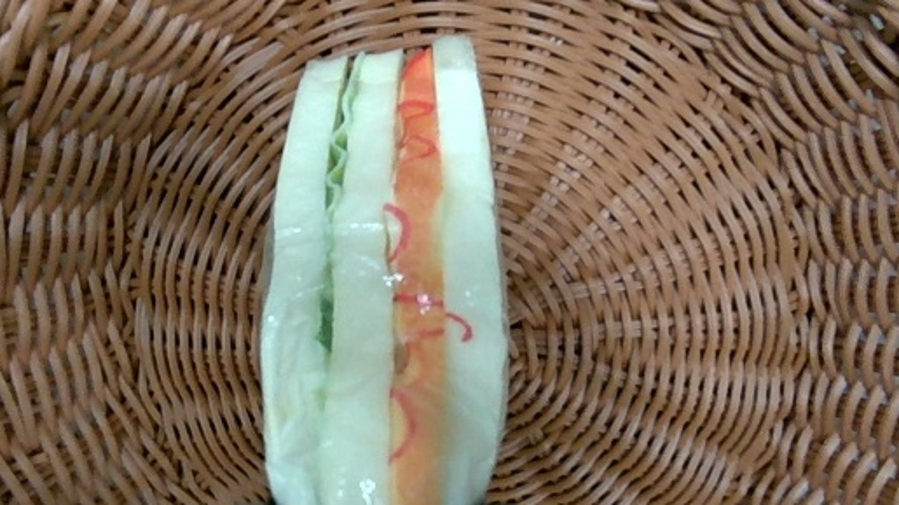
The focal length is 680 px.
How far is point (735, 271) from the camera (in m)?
0.20
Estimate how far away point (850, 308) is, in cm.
19.6
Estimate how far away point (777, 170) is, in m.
0.20
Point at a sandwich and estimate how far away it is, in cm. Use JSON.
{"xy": [386, 338], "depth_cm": 13.1}
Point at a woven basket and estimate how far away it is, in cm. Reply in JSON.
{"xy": [713, 268], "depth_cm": 20.3}
